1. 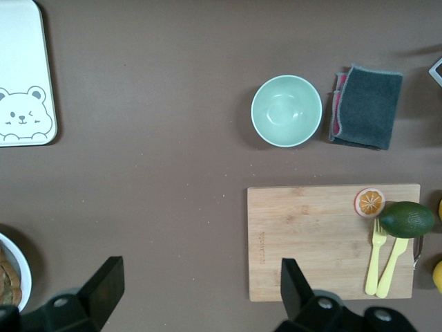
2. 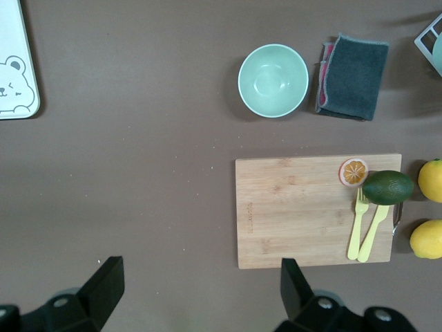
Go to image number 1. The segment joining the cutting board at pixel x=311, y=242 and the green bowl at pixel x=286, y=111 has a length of 260 mm.
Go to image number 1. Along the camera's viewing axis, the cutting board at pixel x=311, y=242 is 526 mm out.
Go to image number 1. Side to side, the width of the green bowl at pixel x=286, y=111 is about 120 mm.
